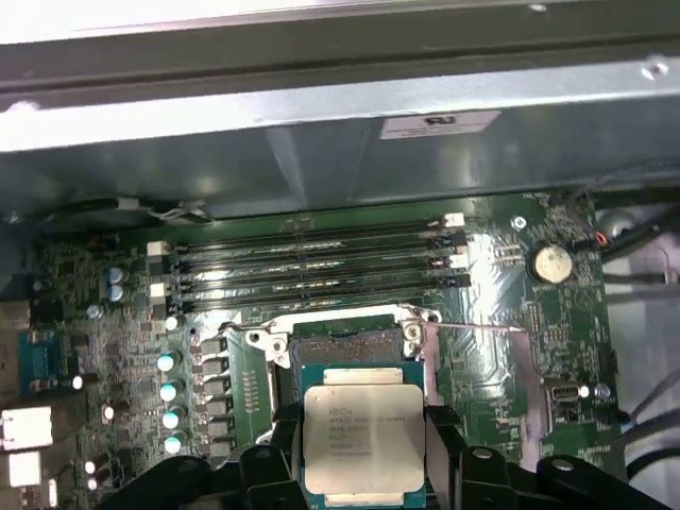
[request] Compared with the socket located at (345, 342), is the cpu located at (363, 429) closer to the camera? True or false?
[reply] True
[request] How far off is pixel (658, 270) from whoever took this picture? I need it in millimetres.
[reply] 246 mm
[request] So how far is the socket located at (345, 342) from pixel (431, 334)? I need it in millimetres.
[reply] 46 mm
[request] what depth is pixel (413, 202) at
I need it in millimetres.
[reply] 225 mm
[request] What's the depth to pixel (431, 334)? I need it in millimetres.
[reply] 223 mm
[request] What is the range offset of pixel (308, 217) behind pixel (213, 119)? I need it in millimetres.
[reply] 150 mm
[request] How far away from the viewer does pixel (631, 432) sit? I need it in millimetres.
[reply] 200 mm
